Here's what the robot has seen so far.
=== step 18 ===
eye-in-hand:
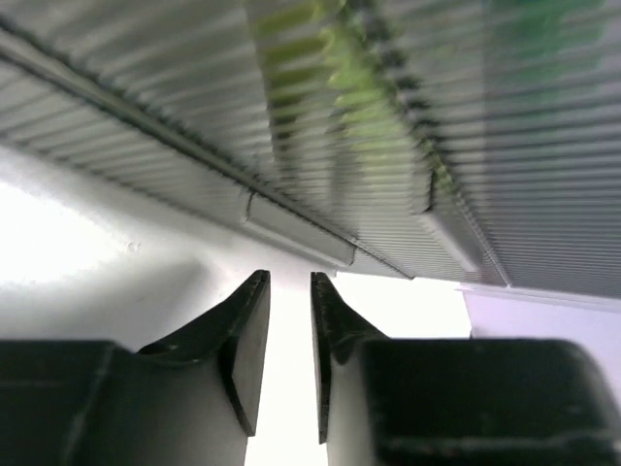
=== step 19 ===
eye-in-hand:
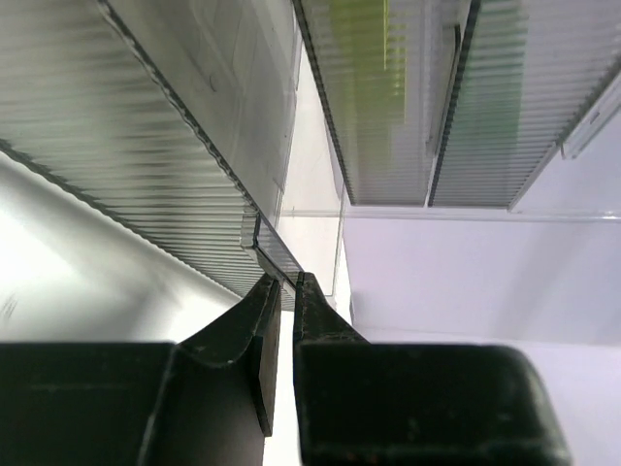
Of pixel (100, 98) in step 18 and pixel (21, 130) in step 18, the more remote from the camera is pixel (21, 130) in step 18.
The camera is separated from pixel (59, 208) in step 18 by 11.8 centimetres.
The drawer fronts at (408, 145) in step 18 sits 7.0 centimetres from the camera.
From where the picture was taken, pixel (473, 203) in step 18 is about 9.2 centimetres away.
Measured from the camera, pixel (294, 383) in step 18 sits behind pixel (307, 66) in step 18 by 17.6 centimetres.
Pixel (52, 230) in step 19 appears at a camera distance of 10.4 centimetres.
